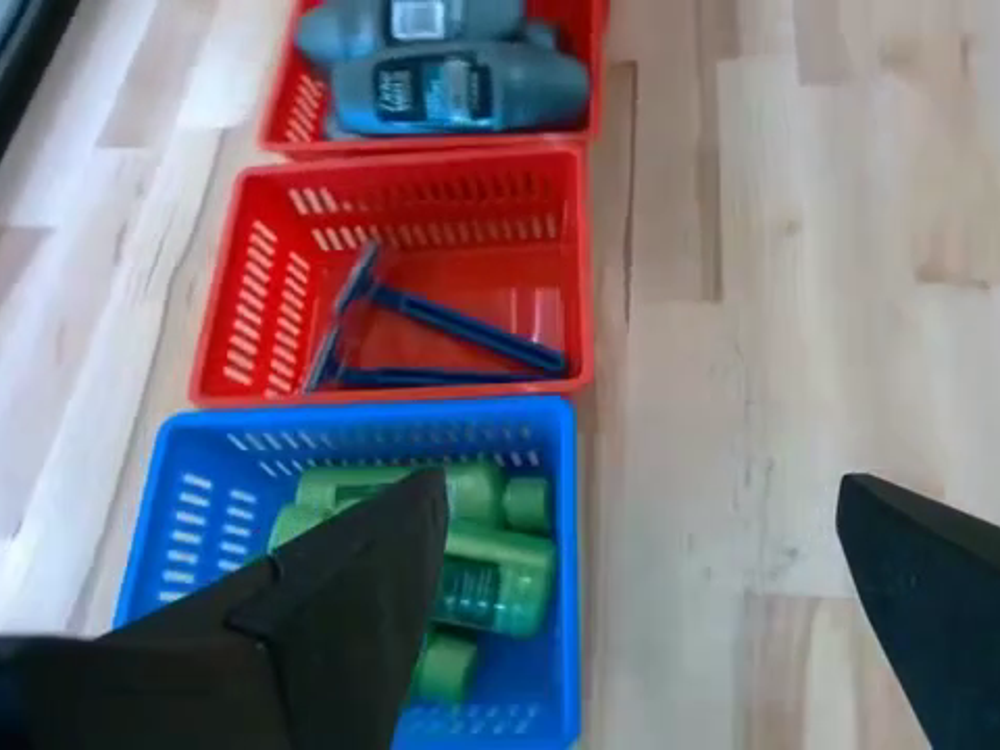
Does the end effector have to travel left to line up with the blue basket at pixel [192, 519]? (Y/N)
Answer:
Y
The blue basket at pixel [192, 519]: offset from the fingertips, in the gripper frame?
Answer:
left: 15.6 centimeters; down: 7.8 centimeters; forward: 11.9 centimeters
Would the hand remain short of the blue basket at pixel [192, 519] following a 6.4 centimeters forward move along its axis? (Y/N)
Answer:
Y
